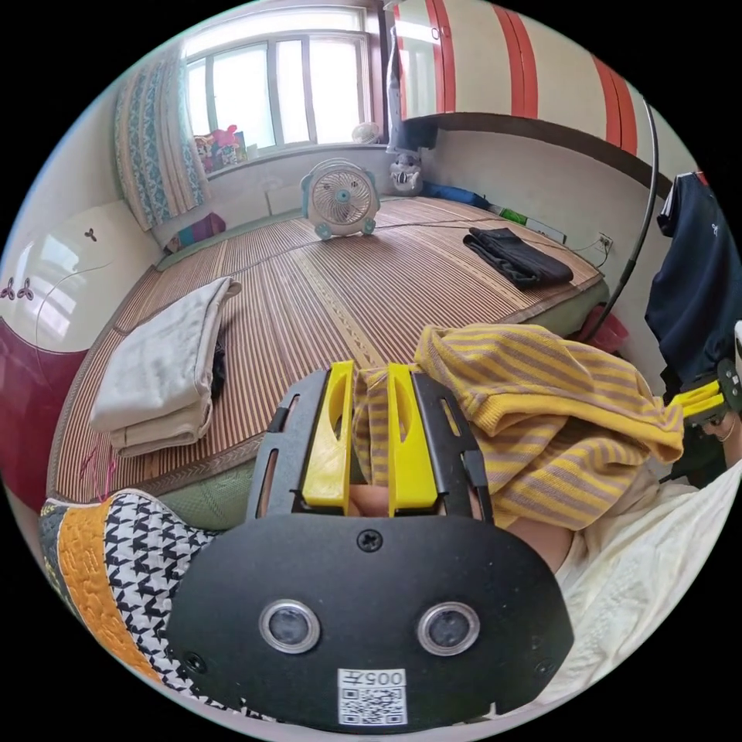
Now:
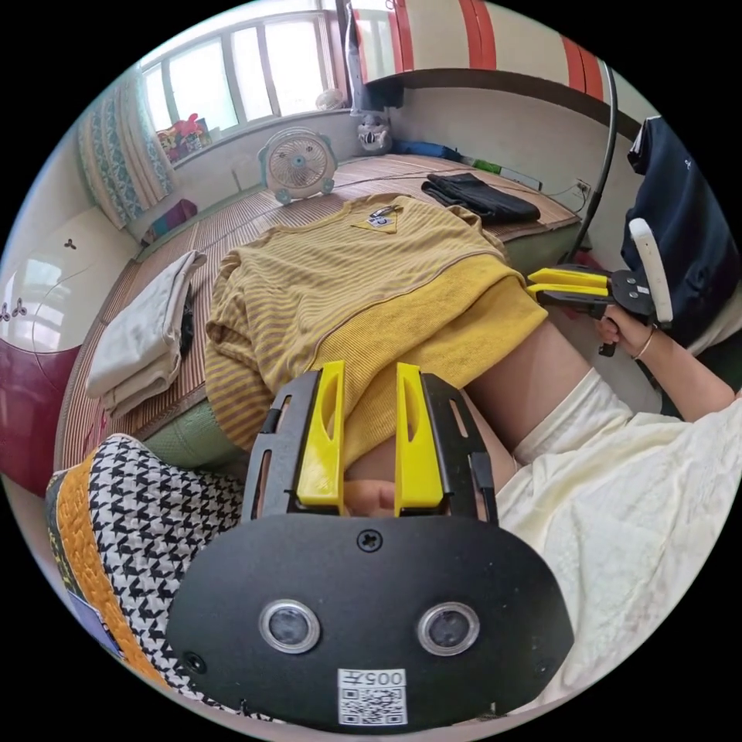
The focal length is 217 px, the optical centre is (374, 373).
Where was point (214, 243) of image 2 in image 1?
[246, 269]
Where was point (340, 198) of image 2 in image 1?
[381, 241]
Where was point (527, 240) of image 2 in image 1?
[564, 306]
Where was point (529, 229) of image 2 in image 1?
[564, 293]
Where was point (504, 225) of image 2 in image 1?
[543, 289]
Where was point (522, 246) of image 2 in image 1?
[560, 311]
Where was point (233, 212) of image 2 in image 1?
[266, 237]
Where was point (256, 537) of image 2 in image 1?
on the gripper
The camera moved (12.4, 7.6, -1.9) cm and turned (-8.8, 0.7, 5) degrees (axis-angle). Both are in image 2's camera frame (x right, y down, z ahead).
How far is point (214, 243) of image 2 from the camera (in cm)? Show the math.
Same point in image 1: (246, 269)
Lens distortion: too large to triangulate
Depth by eye: about 72.4 cm
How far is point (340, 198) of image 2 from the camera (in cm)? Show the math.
Same point in image 1: (381, 241)
Lens distortion: too large to triangulate
Depth by eye: about 78.5 cm
